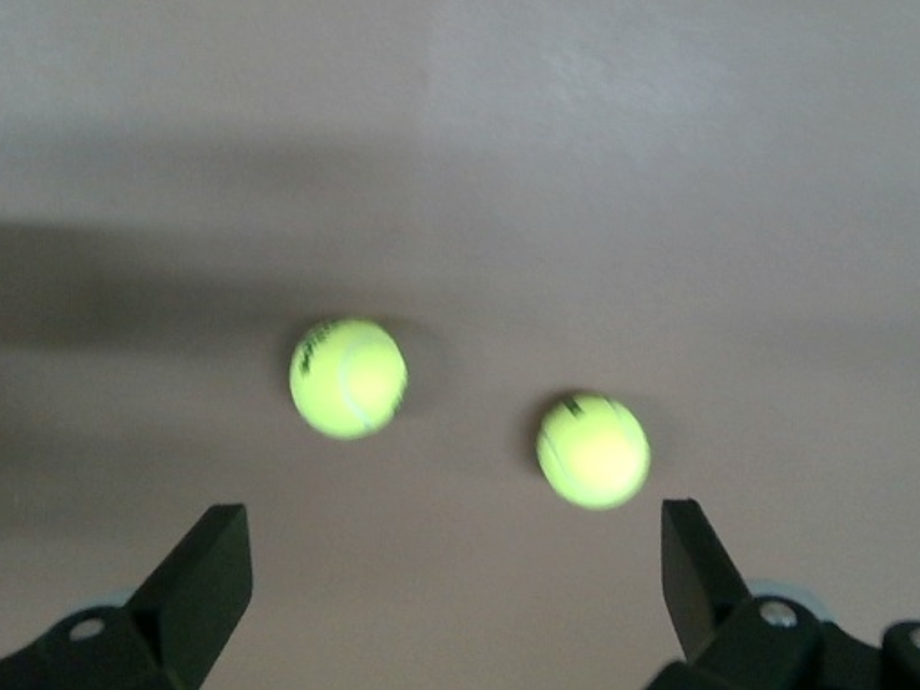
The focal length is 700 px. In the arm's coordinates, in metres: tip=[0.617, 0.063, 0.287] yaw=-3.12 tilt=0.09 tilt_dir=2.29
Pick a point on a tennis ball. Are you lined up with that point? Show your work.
Tennis ball: at (346, 373)
Spot straight below the gripper: (454, 274)
Offset right in the image: about -0.060 m
Offset up in the image: about -0.042 m
Image right, in the arm's axes = (cos(yaw), sin(yaw)) = (cos(-3.12), sin(-3.12)) = (-1.000, -0.022)
Image up, in the arm's axes = (-sin(yaw), cos(yaw)) = (0.022, -1.000)
Move = offset right * image right + offset up * image up = -0.060 * (-1.000, -0.022) + (-0.042) * (0.022, -1.000) = (0.059, 0.043) m
Target = tip + move = (0.617, 0.063) + (0.059, 0.043) = (0.676, 0.106) m
Length of the move = sqrt(0.059^2 + 0.043^2) = 0.073 m
Lined up (within 0.02 m)? 0.073 >= 0.02, so no
